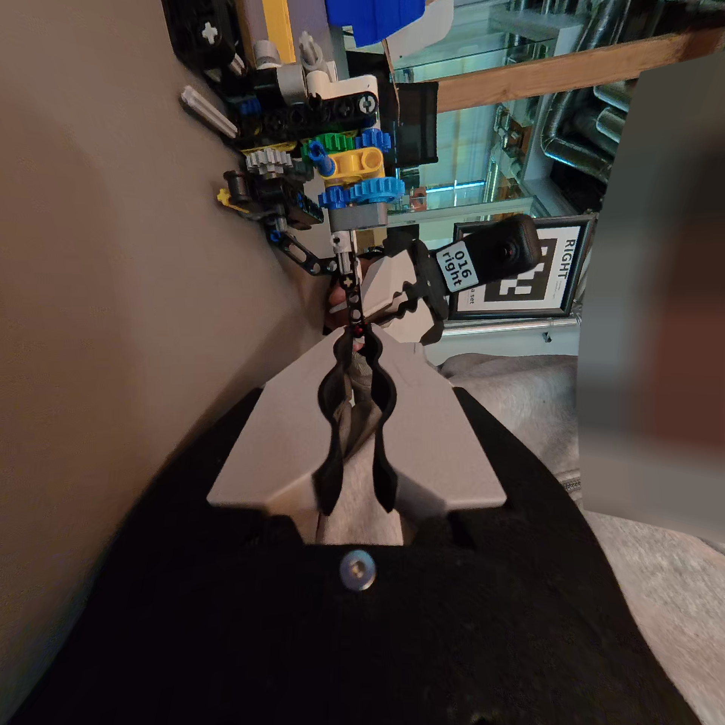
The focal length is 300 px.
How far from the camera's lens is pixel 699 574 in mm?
200

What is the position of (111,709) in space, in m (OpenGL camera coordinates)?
(-0.031, -0.043, -0.037)

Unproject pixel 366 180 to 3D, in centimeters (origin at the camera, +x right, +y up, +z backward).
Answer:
(0.1, 6.4, -10.8)

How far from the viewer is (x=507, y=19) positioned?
421.5cm

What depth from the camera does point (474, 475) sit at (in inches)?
2.75

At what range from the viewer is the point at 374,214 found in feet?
0.380

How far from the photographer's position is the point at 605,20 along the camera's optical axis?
262.4 cm

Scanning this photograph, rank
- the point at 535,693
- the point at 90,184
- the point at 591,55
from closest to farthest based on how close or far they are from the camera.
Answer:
the point at 535,693, the point at 90,184, the point at 591,55

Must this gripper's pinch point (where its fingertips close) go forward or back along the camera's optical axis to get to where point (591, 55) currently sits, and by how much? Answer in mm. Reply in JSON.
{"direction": "forward", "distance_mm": 1904}

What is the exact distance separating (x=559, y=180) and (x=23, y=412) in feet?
16.069

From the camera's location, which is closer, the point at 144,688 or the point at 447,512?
the point at 144,688

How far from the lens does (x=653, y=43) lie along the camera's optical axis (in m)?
2.005

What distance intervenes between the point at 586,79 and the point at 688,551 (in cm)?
316.1

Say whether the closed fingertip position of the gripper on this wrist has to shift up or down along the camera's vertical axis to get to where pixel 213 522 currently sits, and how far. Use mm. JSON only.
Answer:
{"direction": "down", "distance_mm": 46}

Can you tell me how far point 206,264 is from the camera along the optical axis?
9.5 cm

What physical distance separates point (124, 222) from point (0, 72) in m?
0.025

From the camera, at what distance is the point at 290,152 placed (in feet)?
0.386

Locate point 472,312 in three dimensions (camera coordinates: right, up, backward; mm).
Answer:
(300, 135, -830)

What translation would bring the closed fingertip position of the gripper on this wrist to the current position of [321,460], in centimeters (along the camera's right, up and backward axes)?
(-1.0, -3.8, 8.0)

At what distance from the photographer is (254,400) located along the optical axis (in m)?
0.091

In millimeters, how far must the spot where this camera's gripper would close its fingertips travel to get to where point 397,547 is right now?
110

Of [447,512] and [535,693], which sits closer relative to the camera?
[535,693]

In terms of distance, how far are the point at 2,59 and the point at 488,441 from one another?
0.380ft

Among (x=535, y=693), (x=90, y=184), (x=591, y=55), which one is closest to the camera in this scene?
(x=535, y=693)

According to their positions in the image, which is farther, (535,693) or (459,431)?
(459,431)

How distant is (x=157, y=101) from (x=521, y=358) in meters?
0.426

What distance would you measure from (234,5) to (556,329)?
3.565 metres
